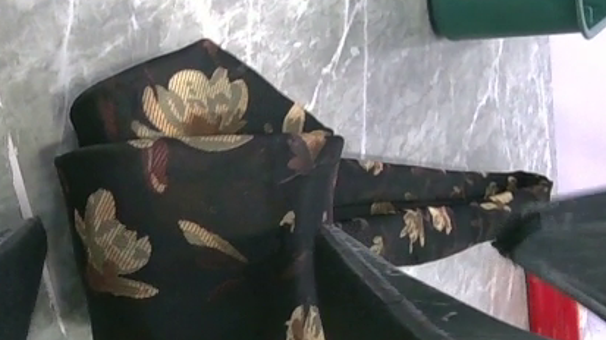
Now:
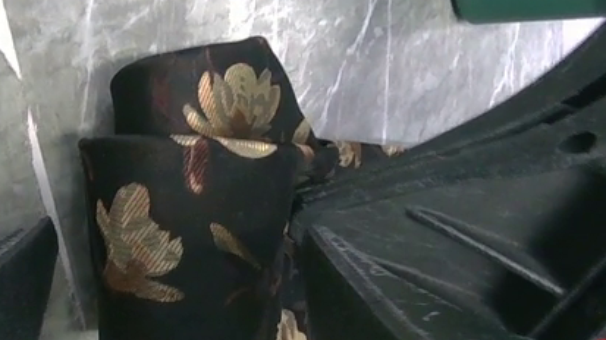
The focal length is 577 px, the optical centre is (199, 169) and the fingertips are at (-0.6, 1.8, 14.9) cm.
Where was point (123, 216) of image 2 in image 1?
[95, 220]
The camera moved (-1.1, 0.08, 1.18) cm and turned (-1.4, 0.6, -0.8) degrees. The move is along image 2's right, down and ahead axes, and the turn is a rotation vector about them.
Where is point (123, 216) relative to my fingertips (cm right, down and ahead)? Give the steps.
In image 1: (95, 220)
Lens distortion: small
With the camera's turn undone = (95, 220) rotated by (1.4, -0.6, 0.8) degrees = (88, 204)
Shift in x = 88 - 123 = -35 px
Pixels from centre = 88 - 199 = -111 px
Depth = (focal length · move right - pixels from centre · move ahead) / shift = (577 · (-1.1) - (-111) · 1.18) / (-35) = (-634.7 - (-130.98)) / (-35) = -503.72 / (-35) = 14.4 cm
Right of the camera = (x - centre x) · depth / focal length = (123 - 199) · 14.4 / 577 = -1.9 cm
Down from the camera = (y - centre y) · depth / focal length = (216 - 169) · 14.4 / 577 = 1.2 cm
Offset = (right, down, depth) - fingertips = (-1.9, 1.2, 14.4) - (-0.6, 1.8, 14.9) = (-1.3, -0.6, -0.5) cm
Between the fingers? yes
